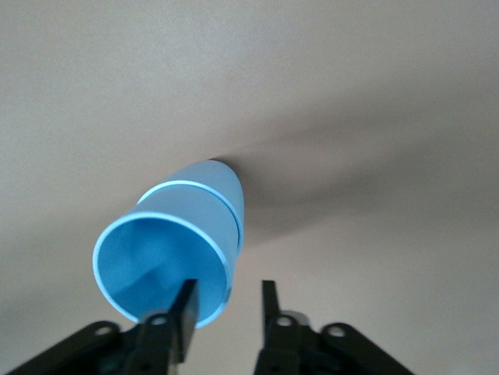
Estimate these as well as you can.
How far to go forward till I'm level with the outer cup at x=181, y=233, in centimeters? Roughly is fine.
7
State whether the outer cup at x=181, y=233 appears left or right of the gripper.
left
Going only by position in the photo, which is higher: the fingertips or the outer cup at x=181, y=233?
the outer cup at x=181, y=233
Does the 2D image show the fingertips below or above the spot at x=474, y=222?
below
